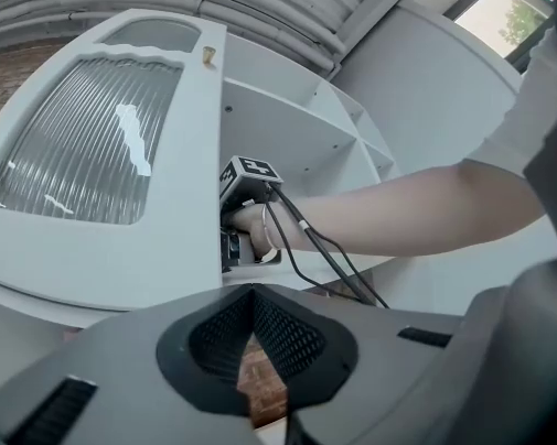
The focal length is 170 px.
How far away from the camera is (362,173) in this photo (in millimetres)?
426

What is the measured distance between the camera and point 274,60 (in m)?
0.401

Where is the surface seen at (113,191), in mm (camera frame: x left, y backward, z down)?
(130, -93, -21)

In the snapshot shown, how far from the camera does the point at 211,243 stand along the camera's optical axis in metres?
0.120

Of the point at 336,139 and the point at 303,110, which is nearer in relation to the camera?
the point at 303,110

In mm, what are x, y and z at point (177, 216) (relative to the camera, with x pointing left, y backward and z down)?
(76, -111, -3)

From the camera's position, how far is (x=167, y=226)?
106mm

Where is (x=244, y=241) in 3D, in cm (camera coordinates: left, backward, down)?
(4.6, -22.5, 2.7)

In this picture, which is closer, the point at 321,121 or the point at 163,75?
the point at 163,75

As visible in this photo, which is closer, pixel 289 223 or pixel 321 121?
pixel 289 223

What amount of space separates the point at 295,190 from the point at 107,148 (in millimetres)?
521

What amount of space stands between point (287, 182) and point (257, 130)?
0.239m

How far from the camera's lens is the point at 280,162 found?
48.6 cm

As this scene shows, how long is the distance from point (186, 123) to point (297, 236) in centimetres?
17.2

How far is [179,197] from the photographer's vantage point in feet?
0.379

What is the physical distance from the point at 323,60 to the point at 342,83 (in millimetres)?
278

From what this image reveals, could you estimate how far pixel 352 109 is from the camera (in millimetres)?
652

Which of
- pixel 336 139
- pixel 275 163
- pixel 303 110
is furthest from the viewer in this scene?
pixel 275 163

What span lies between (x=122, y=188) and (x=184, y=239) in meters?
0.069

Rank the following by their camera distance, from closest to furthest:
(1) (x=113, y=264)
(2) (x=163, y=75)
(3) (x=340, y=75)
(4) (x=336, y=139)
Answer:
1. (1) (x=113, y=264)
2. (2) (x=163, y=75)
3. (4) (x=336, y=139)
4. (3) (x=340, y=75)

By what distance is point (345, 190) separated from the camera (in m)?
0.472

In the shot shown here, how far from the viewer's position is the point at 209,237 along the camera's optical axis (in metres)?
0.121
